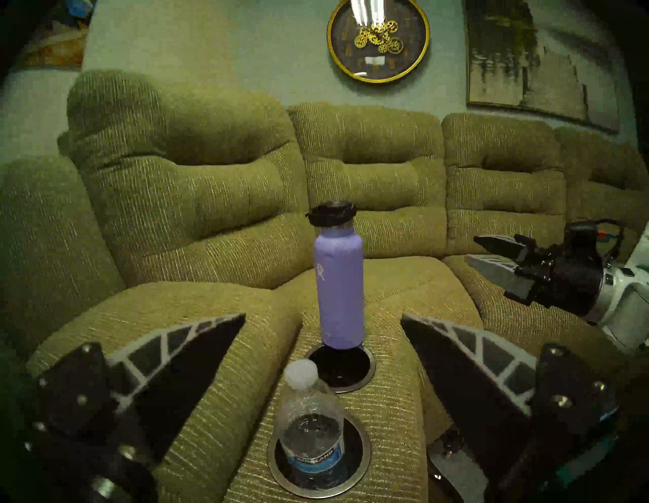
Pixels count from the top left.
1. I need the width of the bottle near (339, 245). Answer in cm. Number only.
7.0
2. How far does the round gold-rimmed clock lie from the point of view of this shot? Answer in cm. Number only.
127.8
3. Is it the cap near (332, 213) or the bottle near (339, 245) that's larger?
bottle
4. I'm wondering how far the bottle near (339, 245) is from the cap near (332, 213). Answer in cm. Number only.
4.5
5. Need depth of the cap near (332, 213) from the camera. Answer in cm. Number only.
32.6
